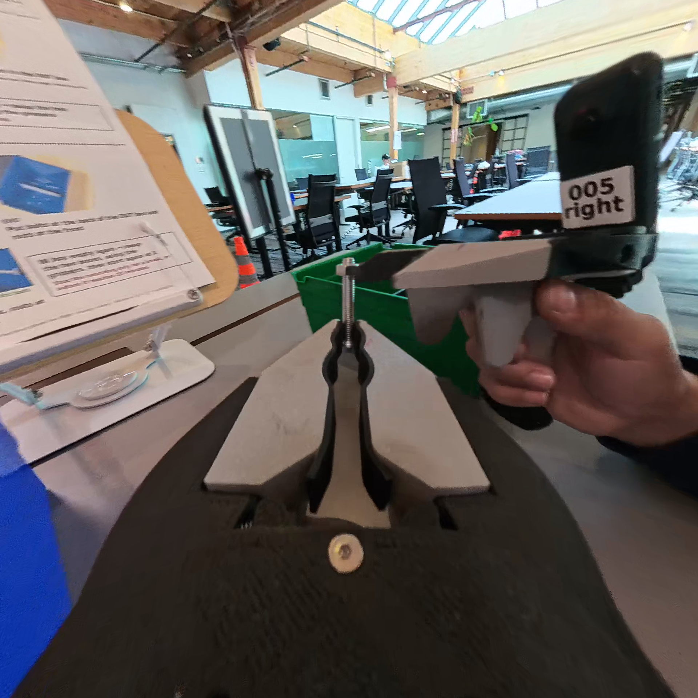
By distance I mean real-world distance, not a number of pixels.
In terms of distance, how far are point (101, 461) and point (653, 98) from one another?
1.543 feet

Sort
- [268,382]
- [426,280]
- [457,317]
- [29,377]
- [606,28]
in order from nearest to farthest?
[268,382], [426,280], [457,317], [29,377], [606,28]

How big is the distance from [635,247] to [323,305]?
0.321m

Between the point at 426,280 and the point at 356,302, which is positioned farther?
the point at 356,302

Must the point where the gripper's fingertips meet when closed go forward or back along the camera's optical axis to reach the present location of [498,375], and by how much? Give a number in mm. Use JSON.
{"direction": "forward", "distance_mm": 37}

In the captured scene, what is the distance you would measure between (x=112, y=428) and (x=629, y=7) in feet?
26.115

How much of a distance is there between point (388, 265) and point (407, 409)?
0.093 m

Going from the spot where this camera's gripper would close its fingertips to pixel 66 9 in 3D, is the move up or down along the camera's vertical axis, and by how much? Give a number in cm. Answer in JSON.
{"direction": "up", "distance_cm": 473.1}

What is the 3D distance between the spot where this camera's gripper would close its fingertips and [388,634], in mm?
124

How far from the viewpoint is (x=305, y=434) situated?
2.98 inches

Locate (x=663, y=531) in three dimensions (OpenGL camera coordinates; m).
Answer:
(0.203, -0.117, -0.189)

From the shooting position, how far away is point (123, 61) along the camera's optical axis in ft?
15.801

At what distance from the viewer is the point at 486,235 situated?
2.136 m

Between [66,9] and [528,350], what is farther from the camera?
[66,9]

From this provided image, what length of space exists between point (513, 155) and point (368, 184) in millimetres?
1837

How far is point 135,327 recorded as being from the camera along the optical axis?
11.38 inches

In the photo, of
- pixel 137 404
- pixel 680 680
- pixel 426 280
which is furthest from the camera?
pixel 137 404

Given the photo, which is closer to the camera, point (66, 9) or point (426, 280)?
point (426, 280)

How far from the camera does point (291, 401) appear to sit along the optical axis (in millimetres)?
85

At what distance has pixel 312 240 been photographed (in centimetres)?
304.1

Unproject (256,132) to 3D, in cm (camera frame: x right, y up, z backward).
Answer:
(-26.2, 60.9, -82.5)

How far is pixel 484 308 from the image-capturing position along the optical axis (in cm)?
12.8

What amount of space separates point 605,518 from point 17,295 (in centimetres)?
48.0

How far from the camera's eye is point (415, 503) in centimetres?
6.1

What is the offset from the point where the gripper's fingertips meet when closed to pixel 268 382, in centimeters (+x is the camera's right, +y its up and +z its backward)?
(-2.5, -2.5, 6.0)

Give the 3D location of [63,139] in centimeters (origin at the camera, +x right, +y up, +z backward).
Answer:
(-28.1, 20.7, -28.8)

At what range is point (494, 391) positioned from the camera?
0.652 ft
